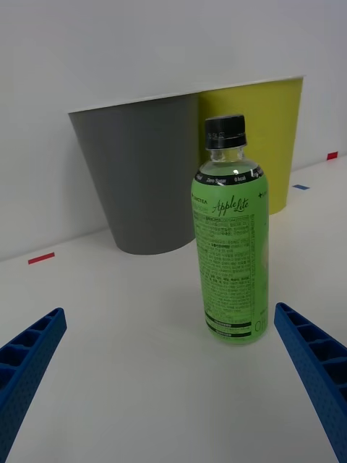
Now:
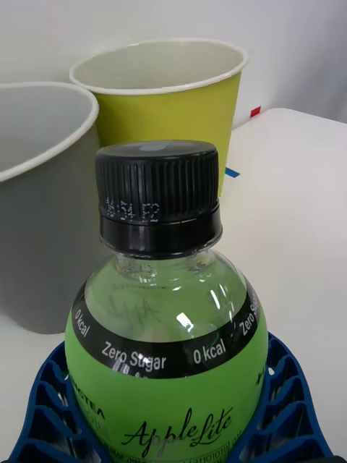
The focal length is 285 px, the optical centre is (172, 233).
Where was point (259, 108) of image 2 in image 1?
[336, 153]
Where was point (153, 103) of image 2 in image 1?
[236, 92]
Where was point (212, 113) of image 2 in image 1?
[277, 105]
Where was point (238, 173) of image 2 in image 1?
[307, 188]
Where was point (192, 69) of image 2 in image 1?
hidden
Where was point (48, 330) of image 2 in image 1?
[139, 248]
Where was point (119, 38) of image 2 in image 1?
[221, 81]
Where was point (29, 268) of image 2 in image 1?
[143, 175]
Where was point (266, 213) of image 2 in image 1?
[329, 208]
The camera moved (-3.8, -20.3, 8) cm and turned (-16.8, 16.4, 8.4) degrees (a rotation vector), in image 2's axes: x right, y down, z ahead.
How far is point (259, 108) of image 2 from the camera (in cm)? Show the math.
Same point in image 1: (336, 153)
Lens distortion: small
Without the rotation = (336, 153) rotated by (16.8, -16.4, -8.4) degrees = (236, 48)
Shift in y = 48 - 108 = -60 px
Pixels from centre = 48 - 233 = -185 px
Depth = (focal length * move down - pixels from centre * move ahead) / shift = (285 * (-20.3) - (-185) * 8) / (-60) = (-5785.5 - (-1480)) / (-60) = -4305.5 / (-60) = 71.8 cm
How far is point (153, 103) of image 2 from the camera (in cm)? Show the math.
Same point in image 1: (236, 92)
Lens distortion: small
Without the rotation = (236, 92) rotated by (16.8, -16.4, -8.4) degrees = (125, -34)
Shift in y = -34 - 103 = -137 px
Pixels from centre = -34 - 233 = -267 px
Depth = (focal length * move down - pixels from centre * move ahead) / shift = (285 * (-20.3) - (-267) * 8) / (-137) = (-5785.5 - (-2136)) / (-137) = -3649.5 / (-137) = 26.6 cm
